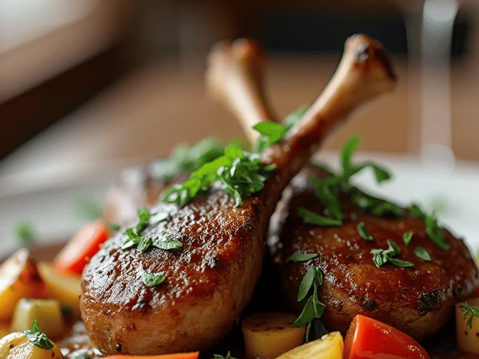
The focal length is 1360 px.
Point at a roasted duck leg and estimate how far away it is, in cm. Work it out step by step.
Pixel: (213, 236)
Endpoints: (105, 352), (384, 52)
Apparent size = √((384 − 105)² + (352 − 52)²) = 410 px
Physical size ≈ 13.9 cm
Depth = focal length × physical size ÷ apparent size = 1360 × 13.9 ÷ 410 = 46.1 cm
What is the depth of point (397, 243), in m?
0.487
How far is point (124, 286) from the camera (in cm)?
45.4
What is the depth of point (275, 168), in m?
0.503
